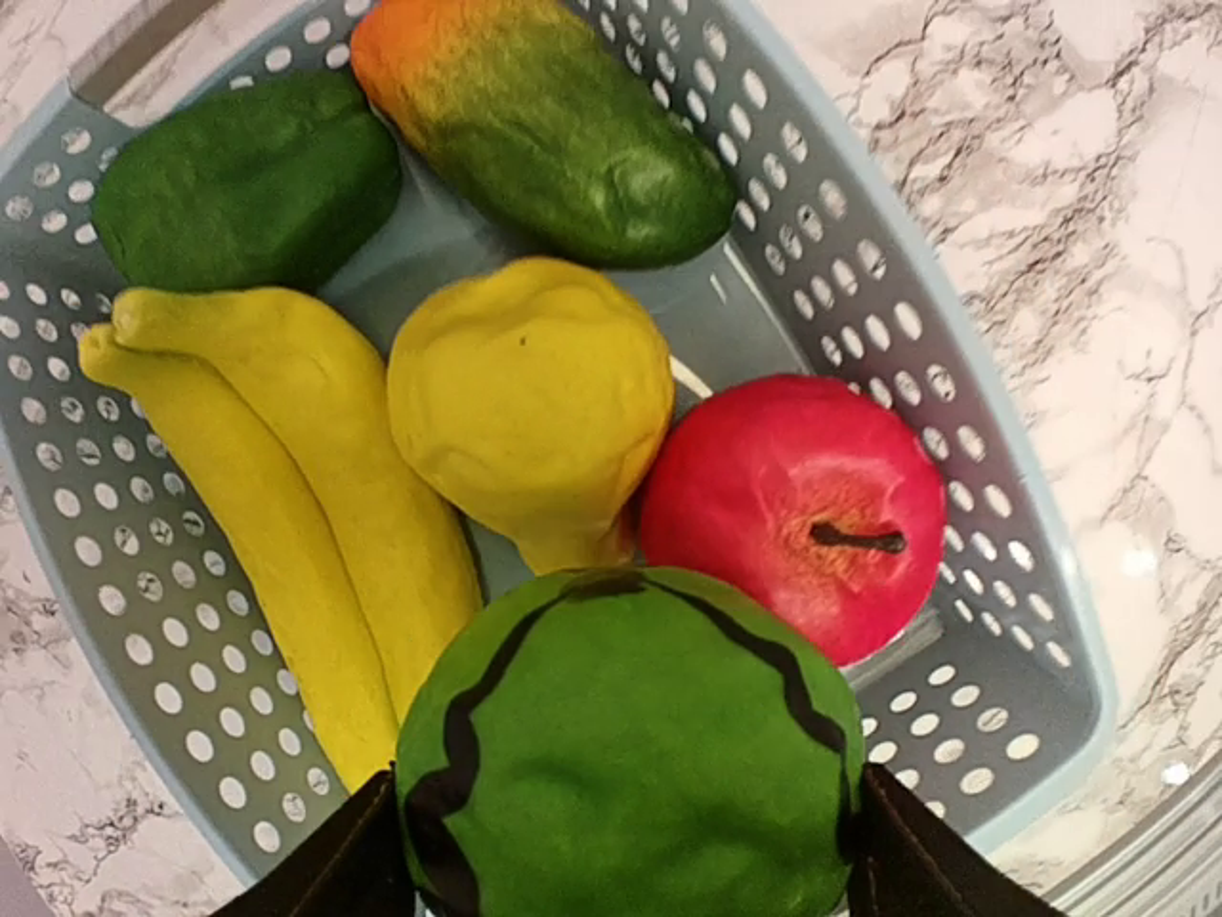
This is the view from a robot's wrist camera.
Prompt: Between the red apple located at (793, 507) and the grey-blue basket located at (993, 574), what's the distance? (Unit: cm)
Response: About 6.3 cm

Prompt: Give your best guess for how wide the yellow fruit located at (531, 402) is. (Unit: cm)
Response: About 6.5 cm

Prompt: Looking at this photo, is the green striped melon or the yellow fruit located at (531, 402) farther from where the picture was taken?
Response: The yellow fruit

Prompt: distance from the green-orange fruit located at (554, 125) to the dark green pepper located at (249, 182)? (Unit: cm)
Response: About 8.2 cm

